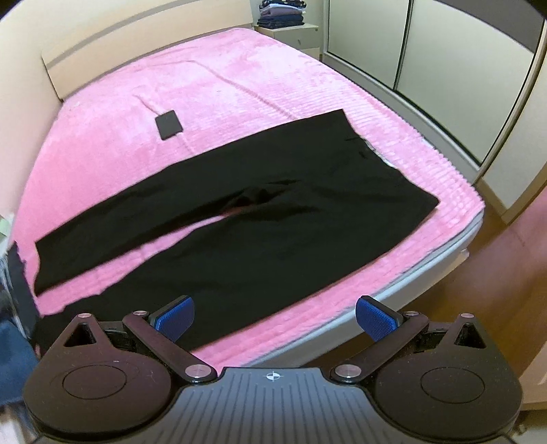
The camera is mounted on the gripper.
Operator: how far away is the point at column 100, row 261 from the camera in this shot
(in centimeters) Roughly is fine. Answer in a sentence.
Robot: The depth of the point at column 100, row 261 is 45 cm.
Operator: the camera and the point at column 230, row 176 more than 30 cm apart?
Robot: Yep.
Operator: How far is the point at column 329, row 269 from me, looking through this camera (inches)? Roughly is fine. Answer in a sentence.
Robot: The z-distance from the camera to the point at column 329, row 269 is 17 in.
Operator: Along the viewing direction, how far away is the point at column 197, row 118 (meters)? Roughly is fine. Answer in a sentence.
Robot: The point at column 197, row 118 appears at a camera distance of 0.68 m.
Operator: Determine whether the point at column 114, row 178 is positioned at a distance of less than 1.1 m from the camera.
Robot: Yep.
